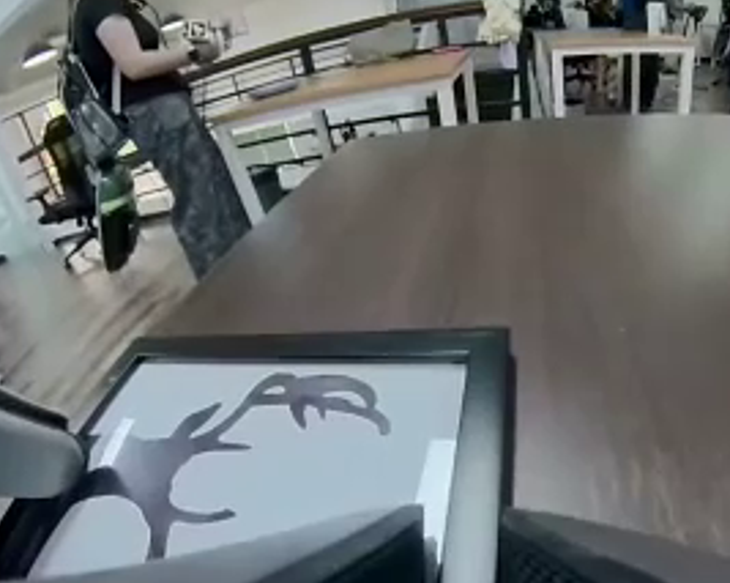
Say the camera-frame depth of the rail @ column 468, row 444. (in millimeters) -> 121
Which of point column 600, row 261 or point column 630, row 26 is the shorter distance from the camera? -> point column 600, row 261
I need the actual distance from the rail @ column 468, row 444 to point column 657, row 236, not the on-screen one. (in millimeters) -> 168
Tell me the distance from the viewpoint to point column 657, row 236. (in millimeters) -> 191
